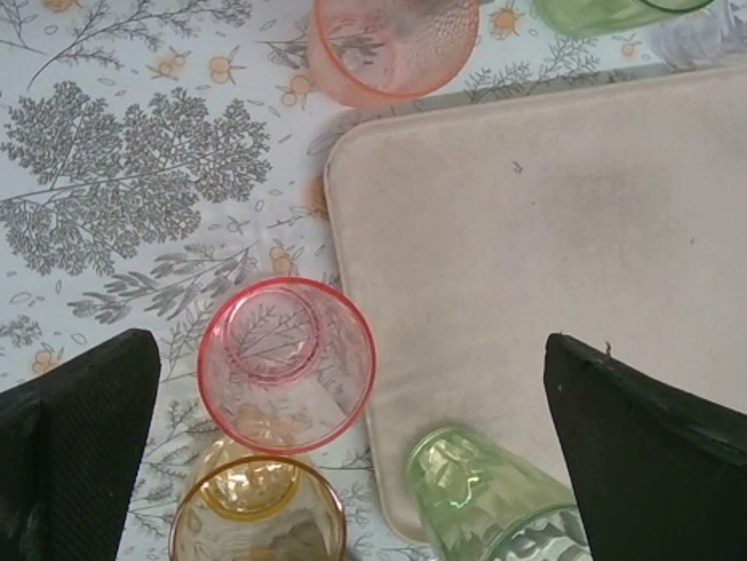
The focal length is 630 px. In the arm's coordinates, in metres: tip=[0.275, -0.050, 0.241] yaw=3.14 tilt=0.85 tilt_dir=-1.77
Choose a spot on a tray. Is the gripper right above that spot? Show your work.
Tray: at (664, 220)
Going straight down, the gripper lands at: (271, 282)
Offset right in the picture ≈ 0.268 m
Offset up in the picture ≈ 0.037 m
Picture right, in the arm's axes = (cos(yaw), sin(yaw)) = (cos(3.14), sin(3.14)) = (-1.000, 0.002)
Picture up, in the arm's axes = (-sin(yaw), cos(yaw)) = (-0.002, -1.000)
Move = offset right · picture right + offset up · picture up = 0.268 · (-1.000, 0.002) + 0.037 · (-0.002, -1.000) = (-0.268, -0.036) m
Target = tip + move = (0.275, -0.050) + (-0.268, -0.036) = (0.007, -0.086) m
Distance to move = √((-0.268)² + (-0.036)²) = 0.270 m
Lined up (within 0.02 m)? 0.270 ≥ 0.02, so no
